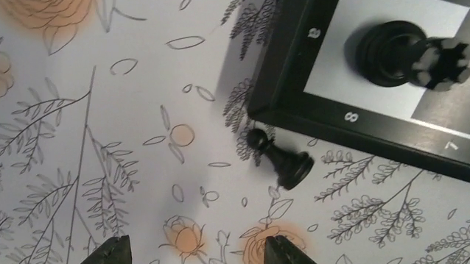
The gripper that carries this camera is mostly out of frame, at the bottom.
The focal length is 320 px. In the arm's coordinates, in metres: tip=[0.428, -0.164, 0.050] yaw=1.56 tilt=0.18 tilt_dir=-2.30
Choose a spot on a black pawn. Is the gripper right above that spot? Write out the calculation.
Black pawn: pixel (292, 164)
Spot straight below the gripper: (209, 192)
Error right in the image: about 0.031 m
Error up in the image: about 0.016 m
Image right, in the arm's axes = (cos(yaw), sin(yaw)) = (cos(1.56), sin(1.56)) = (0.011, 1.000)
Image up, in the arm's axes = (-sin(yaw), cos(yaw)) = (-1.000, 0.011)
Move = error right * image right + error up * image up = 0.031 * (0.011, 1.000) + 0.016 * (-1.000, 0.011) = (-0.016, 0.031) m
New position = tip + move = (0.428, -0.164) + (-0.016, 0.031) = (0.412, -0.133) m
Distance to move = sqrt((-0.016)^2 + 0.031^2) = 0.035 m
Lined up (within 0.02 m)? 0.035 >= 0.02, so no
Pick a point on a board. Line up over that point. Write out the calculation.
Board: pixel (431, 129)
Spot straight below the gripper: (209, 192)
Error right in the image: about 0.069 m
Error up in the image: about 0.035 m
Image right, in the arm's axes = (cos(yaw), sin(yaw)) = (cos(1.56), sin(1.56)) = (0.011, 1.000)
Image up, in the arm's axes = (-sin(yaw), cos(yaw)) = (-1.000, 0.011)
Move = error right * image right + error up * image up = 0.069 * (0.011, 1.000) + 0.035 * (-1.000, 0.011) = (-0.034, 0.069) m
New position = tip + move = (0.428, -0.164) + (-0.034, 0.069) = (0.394, -0.095) m
Distance to move = sqrt((-0.034)^2 + 0.069^2) = 0.077 m
Already lined up (within 0.02 m)? 0.077 >= 0.02, so no
